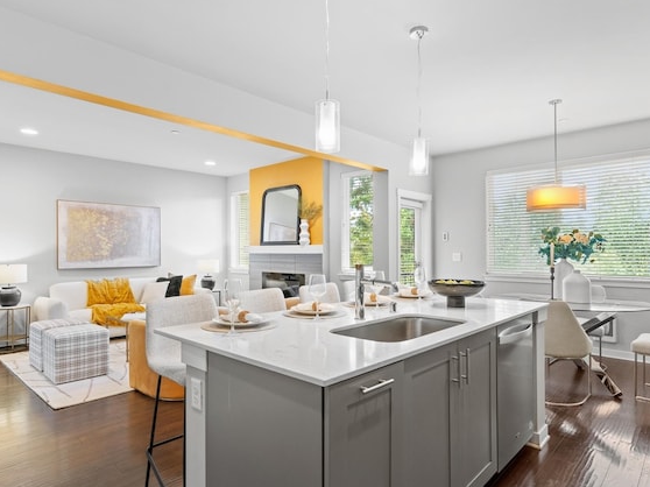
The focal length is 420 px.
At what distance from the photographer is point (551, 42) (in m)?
2.84

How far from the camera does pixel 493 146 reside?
221 inches

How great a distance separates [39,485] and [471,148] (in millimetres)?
5562

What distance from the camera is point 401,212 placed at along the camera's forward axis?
585 cm

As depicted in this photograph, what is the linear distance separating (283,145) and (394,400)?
3102mm

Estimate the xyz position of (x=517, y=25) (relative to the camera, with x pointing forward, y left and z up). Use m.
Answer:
(2.62, -1.20, 1.36)

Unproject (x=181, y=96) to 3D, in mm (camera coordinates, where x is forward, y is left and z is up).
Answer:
(3290, 1113, 1141)

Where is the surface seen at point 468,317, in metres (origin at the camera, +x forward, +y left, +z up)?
(2.24, -0.77, -0.40)

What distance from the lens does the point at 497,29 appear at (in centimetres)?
267

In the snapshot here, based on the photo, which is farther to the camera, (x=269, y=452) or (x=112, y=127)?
(x=112, y=127)

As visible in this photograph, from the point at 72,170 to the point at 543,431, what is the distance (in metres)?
6.71

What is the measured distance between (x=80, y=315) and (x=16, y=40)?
403 centimetres

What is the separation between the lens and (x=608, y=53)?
2.98 metres

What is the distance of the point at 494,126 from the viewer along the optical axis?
4.73 metres

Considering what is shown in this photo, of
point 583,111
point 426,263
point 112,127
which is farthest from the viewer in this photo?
point 426,263

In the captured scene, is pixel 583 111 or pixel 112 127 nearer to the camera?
pixel 583 111

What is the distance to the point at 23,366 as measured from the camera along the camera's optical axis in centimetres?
455

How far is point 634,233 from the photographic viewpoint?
4.57 metres

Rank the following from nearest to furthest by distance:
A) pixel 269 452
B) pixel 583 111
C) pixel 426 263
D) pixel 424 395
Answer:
1. pixel 269 452
2. pixel 424 395
3. pixel 583 111
4. pixel 426 263

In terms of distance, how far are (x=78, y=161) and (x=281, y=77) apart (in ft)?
14.6

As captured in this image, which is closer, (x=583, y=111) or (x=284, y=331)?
(x=284, y=331)

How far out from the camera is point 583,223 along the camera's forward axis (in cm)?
492

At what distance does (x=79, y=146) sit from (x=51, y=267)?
180 cm
